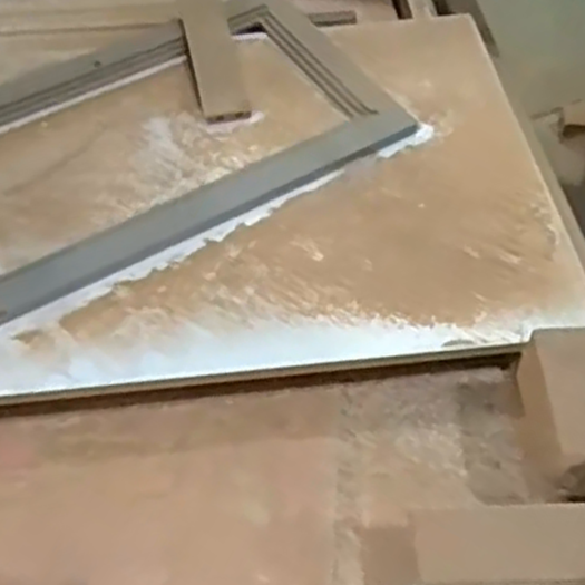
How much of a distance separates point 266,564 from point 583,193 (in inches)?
57.83

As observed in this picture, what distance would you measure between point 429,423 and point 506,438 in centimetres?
5.7

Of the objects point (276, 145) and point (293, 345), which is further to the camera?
point (276, 145)

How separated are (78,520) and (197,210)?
26.6 cm

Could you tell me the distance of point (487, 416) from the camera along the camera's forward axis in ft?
2.272

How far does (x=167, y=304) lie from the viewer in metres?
0.690

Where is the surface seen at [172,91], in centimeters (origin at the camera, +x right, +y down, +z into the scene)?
(-11.8, -19.7, 85.2)

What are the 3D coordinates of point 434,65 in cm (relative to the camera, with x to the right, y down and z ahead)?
(14.1, -22.6, 87.1)

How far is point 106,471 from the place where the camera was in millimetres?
676

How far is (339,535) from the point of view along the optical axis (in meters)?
0.645

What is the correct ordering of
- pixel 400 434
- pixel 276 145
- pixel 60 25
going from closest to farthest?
pixel 400 434
pixel 276 145
pixel 60 25

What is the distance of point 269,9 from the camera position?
0.899m

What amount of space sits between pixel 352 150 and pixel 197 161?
0.140 meters

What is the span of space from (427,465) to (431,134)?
300mm

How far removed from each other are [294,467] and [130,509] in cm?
12.5

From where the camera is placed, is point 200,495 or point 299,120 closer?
point 200,495

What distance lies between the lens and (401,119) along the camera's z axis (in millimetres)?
801

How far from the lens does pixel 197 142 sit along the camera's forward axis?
0.803m

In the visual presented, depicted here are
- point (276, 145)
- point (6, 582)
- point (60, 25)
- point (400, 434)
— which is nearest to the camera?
point (6, 582)

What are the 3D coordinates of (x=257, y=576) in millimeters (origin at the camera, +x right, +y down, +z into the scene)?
(-24, 194, 624)

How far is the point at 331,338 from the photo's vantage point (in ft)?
2.215

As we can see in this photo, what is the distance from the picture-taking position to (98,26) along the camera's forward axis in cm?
90.7

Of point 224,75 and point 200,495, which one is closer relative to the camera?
point 200,495
